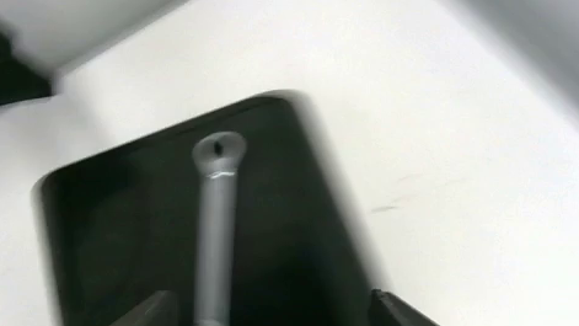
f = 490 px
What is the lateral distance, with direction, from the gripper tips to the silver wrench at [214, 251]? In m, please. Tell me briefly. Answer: About 0.035 metres to the left, I think.
